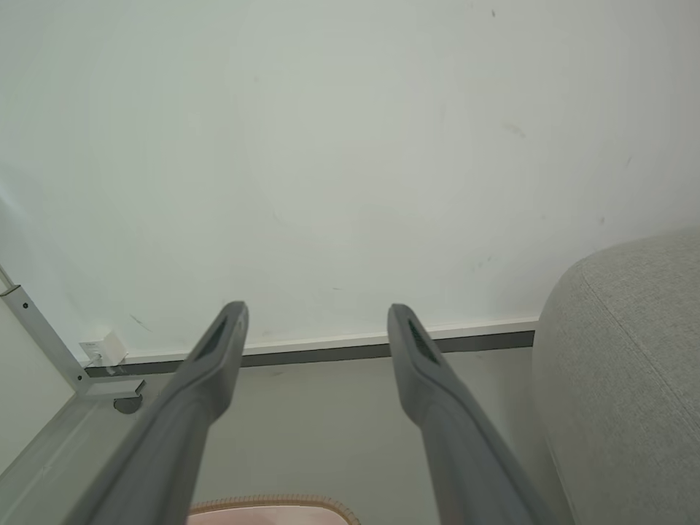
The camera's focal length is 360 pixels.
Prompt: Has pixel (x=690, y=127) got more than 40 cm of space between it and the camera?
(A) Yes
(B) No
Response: A

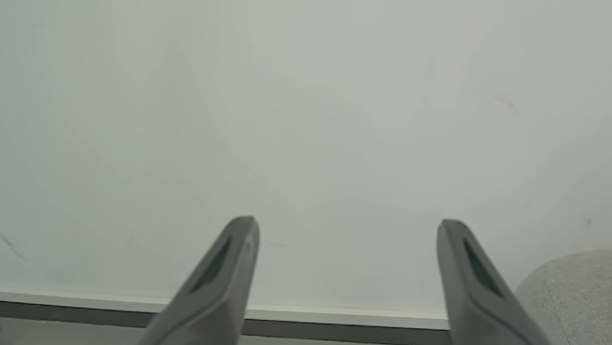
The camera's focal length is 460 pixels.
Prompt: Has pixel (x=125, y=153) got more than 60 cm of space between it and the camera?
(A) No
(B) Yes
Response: B

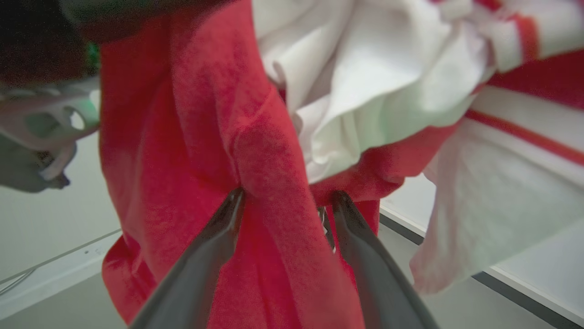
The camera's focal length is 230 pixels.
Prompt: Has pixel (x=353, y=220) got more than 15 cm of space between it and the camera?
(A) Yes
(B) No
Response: B

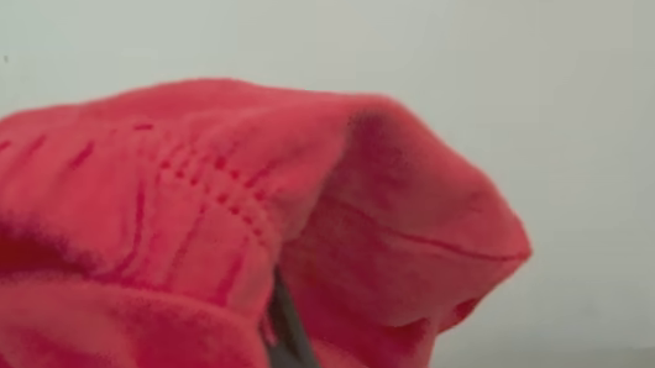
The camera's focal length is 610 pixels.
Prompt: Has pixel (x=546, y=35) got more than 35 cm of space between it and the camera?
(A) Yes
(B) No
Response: A

